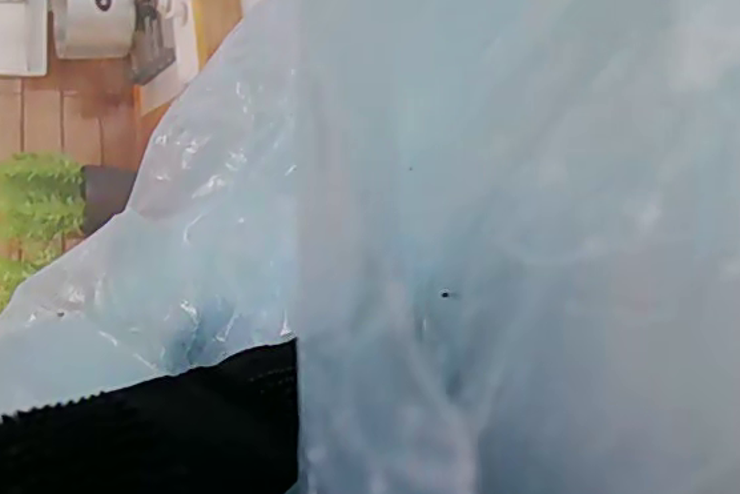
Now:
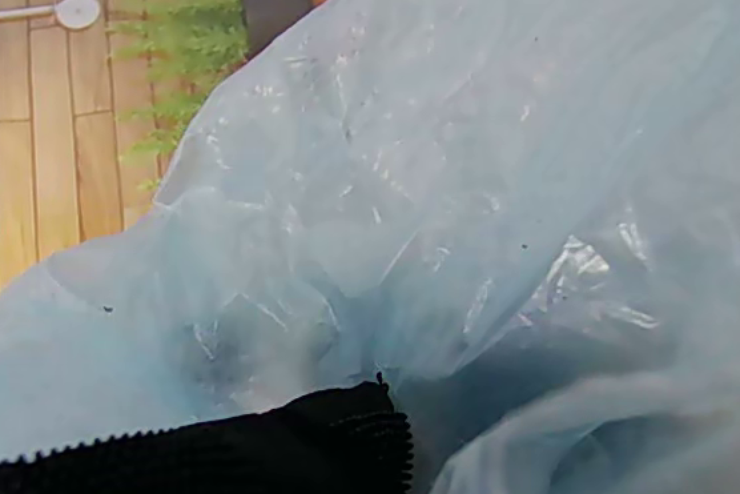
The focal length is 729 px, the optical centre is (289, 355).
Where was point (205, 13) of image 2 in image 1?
[43, 180]
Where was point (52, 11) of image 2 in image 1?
out of view
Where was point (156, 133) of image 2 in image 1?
out of view
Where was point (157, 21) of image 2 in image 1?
out of view
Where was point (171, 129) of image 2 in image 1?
out of view
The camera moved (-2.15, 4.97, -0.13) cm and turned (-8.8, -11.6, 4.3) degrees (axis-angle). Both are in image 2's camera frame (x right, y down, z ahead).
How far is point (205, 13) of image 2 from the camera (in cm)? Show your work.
Match in image 1: (43, 180)
Lens distortion: small
Without the rotation = (43, 180) rotated by (8.8, 11.6, -4.3) degrees = (175, 82)
Parallax in y = 82 - 13 = 69 px
Pixels from centre = 82 - 355 = -273 px
Depth = (focal length × move down - pixels from centre × move ahead) / parallax = (729 × 4.97 - (-273) × (-0.13)) / 69 = (3623.13 - 35.49) / 69 = 3587.64 / 69 = 52.0 cm
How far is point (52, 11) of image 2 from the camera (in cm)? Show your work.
Match in image 1: out of view, so can't triangulate
Depth by eye ≈ 52.2 cm
